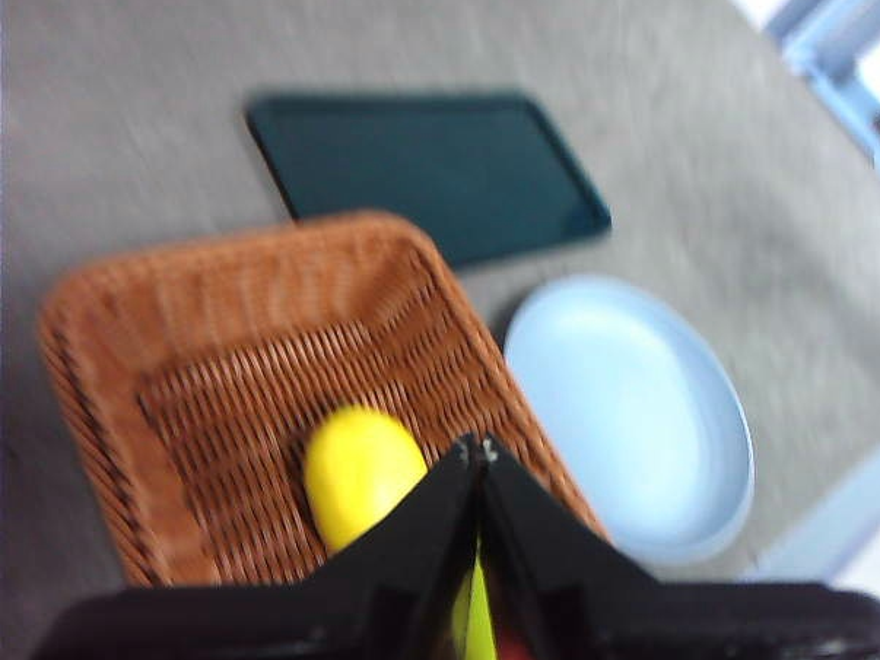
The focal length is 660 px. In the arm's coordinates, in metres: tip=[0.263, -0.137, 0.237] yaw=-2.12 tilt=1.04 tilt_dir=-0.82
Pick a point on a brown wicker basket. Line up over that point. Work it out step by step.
Brown wicker basket: pixel (294, 357)
Where the gripper would land: (271, 652)
Offset right in the picture ≈ -0.016 m (as if seen from straight overhead; perspective puts the point's pixel right of the landing spot)
Offset up in the picture ≈ 0.143 m
Picture right, in the arm's axes = (cos(yaw), sin(yaw)) = (cos(-2.12), sin(-2.12)) = (-0.522, -0.853)
Picture up, in the arm's axes = (-sin(yaw), cos(yaw)) = (0.853, -0.522)
Move = offset right × picture right + offset up × picture up = -0.016 × (-0.522, -0.853) + 0.143 × (0.853, -0.522) = (0.130, -0.061) m
Target = tip + move = (0.263, -0.137) + (0.130, -0.061) = (0.393, -0.198) m
Distance to move = √(0.130² + (-0.061)²) = 0.144 m
Lined up before moving (within 0.02 m)? 0.144 ≥ 0.02, so no
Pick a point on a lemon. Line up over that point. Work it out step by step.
Lemon: pixel (362, 475)
Where the gripper would land: (271, 652)
Offset right in the picture ≈ 0.018 m
Offset up in the picture ≈ 0.061 m
Picture right, in the arm's axes = (cos(yaw), sin(yaw)) = (cos(-2.12), sin(-2.12)) = (-0.522, -0.853)
Picture up, in the arm's axes = (-sin(yaw), cos(yaw)) = (0.853, -0.522)
Move = offset right × picture right + offset up × picture up = 0.018 × (-0.522, -0.853) + 0.061 × (0.853, -0.522) = (0.043, -0.047) m
Target = tip + move = (0.263, -0.137) + (0.043, -0.047) = (0.306, -0.184) m
Distance to move = √(0.043² + (-0.047)²) = 0.064 m
Lined up before moving (within 0.02 m)? 0.064 ≥ 0.02, so no
